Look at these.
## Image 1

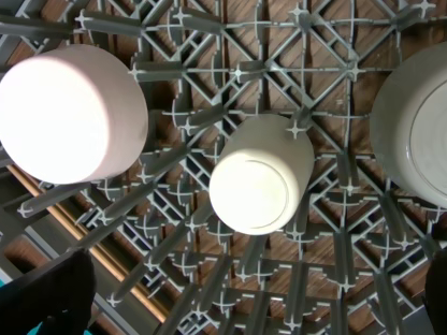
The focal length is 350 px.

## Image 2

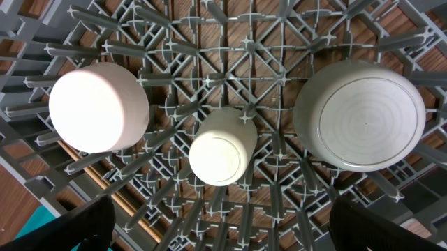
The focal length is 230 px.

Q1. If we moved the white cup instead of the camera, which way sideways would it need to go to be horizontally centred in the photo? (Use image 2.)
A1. right

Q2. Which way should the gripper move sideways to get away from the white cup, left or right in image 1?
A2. right

